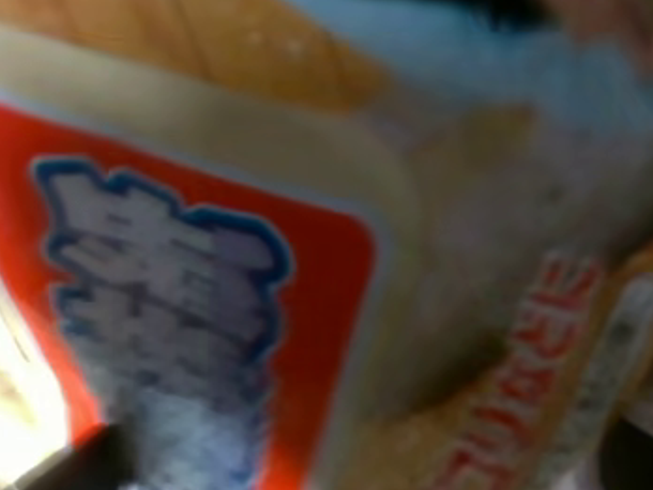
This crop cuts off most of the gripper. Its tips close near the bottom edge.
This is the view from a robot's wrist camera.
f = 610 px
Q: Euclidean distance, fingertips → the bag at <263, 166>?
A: approximately 56 mm
